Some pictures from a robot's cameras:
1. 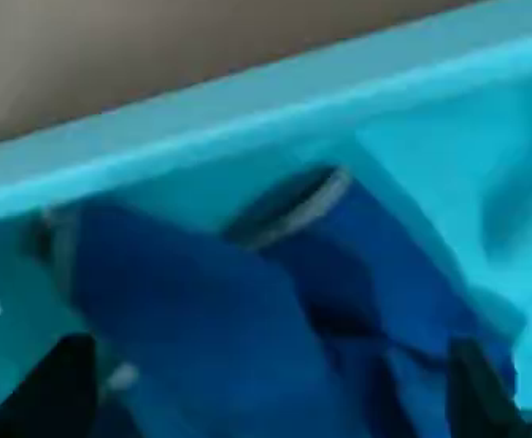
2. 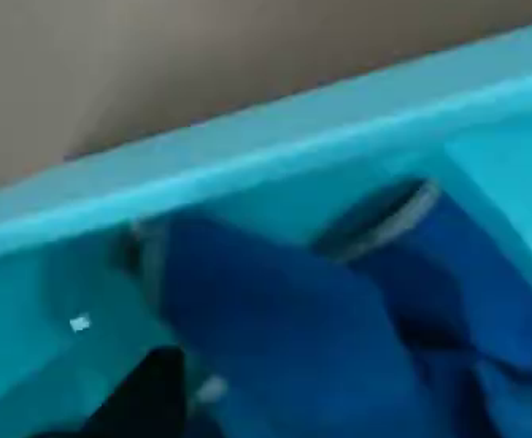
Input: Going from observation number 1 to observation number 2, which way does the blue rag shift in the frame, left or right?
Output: right
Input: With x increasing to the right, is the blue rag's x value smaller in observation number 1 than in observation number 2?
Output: yes
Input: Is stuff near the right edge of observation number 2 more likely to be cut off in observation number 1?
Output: no
